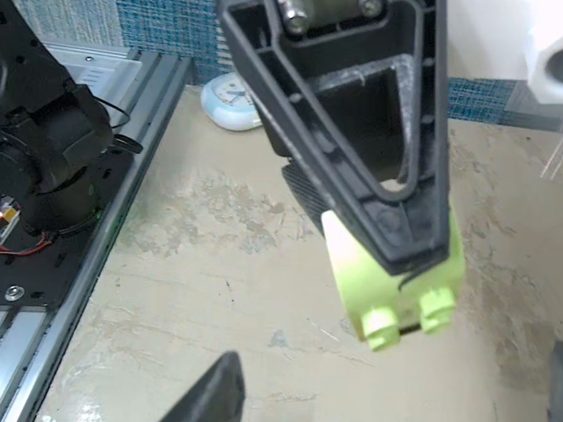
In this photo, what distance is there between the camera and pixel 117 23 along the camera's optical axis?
2.304 feet

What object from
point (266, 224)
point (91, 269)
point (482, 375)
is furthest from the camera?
point (266, 224)

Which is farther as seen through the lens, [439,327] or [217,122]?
[217,122]

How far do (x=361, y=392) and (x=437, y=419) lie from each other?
0.074m

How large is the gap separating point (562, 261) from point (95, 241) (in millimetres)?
554

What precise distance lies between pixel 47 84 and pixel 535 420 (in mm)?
525

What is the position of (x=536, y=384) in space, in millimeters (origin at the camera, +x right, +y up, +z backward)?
(263, -170, -405)

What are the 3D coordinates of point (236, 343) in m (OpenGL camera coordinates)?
(-0.035, -0.113, -0.440)

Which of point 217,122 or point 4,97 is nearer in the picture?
point 4,97

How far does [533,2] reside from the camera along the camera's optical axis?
13.1 cm

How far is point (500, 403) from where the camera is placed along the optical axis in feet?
1.302

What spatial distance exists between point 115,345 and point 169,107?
0.323m

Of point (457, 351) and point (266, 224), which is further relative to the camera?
point (266, 224)

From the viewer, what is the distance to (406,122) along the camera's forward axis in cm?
11.9

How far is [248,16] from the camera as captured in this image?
12.4cm

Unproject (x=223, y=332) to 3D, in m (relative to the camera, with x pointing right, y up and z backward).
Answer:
(-0.047, -0.104, -0.447)

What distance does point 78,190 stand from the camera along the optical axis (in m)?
0.478

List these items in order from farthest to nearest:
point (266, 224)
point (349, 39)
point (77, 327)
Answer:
point (266, 224), point (77, 327), point (349, 39)

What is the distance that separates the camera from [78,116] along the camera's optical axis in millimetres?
430

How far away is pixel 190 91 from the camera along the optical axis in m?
0.675

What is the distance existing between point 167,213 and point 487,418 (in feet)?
1.295

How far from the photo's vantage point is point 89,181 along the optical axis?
493 mm
